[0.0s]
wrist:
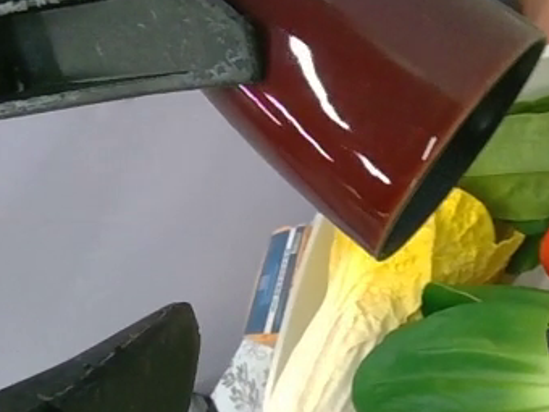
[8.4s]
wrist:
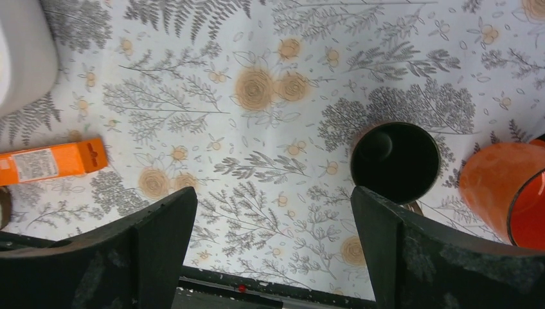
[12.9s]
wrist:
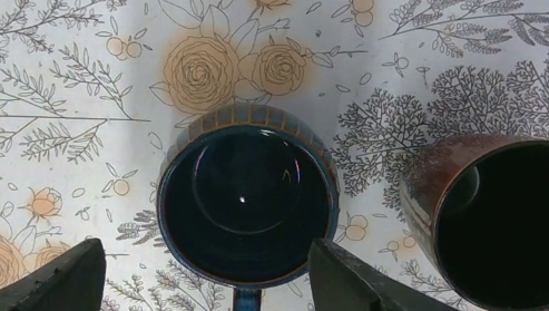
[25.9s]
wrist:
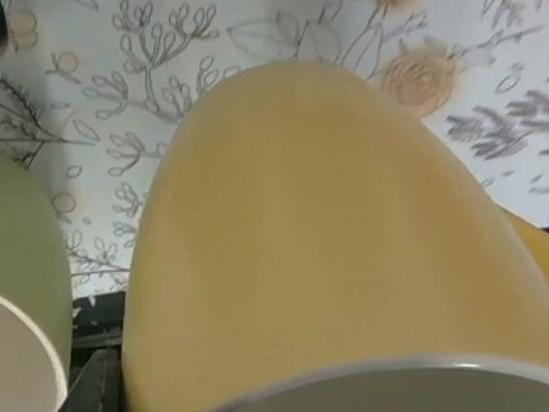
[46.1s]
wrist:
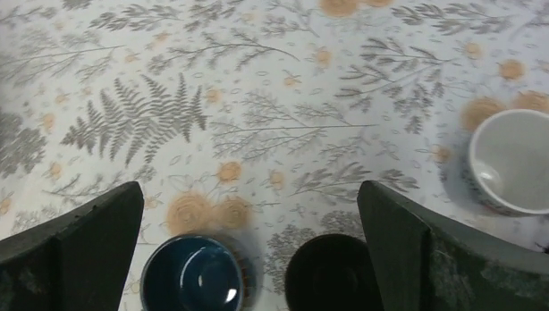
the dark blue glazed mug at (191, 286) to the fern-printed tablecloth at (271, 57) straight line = 23 cm.
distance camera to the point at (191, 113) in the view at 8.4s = 32 cm.
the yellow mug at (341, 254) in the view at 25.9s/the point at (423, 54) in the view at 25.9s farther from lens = The point at (423, 54) in the view at 25.9s.
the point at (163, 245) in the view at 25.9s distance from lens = 13 cm.
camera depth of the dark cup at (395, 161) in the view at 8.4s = 28 cm.
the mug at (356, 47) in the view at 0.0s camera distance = 14 cm.
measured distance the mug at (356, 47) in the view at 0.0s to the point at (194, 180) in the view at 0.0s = 57 cm.
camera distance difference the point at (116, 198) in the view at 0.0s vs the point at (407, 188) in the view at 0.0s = 54 cm.
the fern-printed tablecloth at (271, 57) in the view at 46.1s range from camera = 39 cm.
